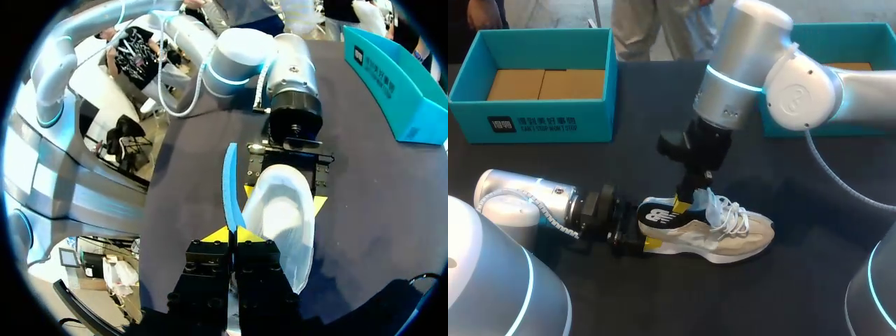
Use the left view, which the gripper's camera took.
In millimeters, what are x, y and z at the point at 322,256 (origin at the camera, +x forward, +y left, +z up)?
(172, -138, -132)

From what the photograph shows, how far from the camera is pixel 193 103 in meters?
0.365

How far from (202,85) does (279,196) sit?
517 mm

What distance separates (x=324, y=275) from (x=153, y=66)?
1629mm

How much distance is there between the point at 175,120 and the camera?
1.485 feet

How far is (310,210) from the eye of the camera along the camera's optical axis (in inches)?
5.31

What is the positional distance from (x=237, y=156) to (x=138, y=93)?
2.875 m

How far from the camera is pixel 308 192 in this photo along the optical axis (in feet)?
0.442

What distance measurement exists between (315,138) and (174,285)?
0.429 meters

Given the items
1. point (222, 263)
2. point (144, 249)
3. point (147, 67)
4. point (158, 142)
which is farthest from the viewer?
point (158, 142)

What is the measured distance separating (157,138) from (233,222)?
2.145m

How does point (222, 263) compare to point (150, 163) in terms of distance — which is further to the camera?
point (150, 163)

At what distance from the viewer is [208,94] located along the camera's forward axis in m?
0.437

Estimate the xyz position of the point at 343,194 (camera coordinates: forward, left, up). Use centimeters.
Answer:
(19.3, -18.2, -3.8)

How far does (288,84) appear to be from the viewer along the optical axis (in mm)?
191

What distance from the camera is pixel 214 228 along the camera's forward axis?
25.9 cm

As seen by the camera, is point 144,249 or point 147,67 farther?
point 147,67

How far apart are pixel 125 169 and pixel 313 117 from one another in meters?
2.342

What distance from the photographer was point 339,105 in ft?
0.816

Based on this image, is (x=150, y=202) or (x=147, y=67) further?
(x=147, y=67)

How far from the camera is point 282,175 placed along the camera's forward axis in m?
0.132

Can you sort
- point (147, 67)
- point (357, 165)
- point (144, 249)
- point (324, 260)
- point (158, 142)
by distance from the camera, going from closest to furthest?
point (324, 260), point (357, 165), point (144, 249), point (147, 67), point (158, 142)

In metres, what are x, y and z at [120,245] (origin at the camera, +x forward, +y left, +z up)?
(0.838, 0.936, -0.605)
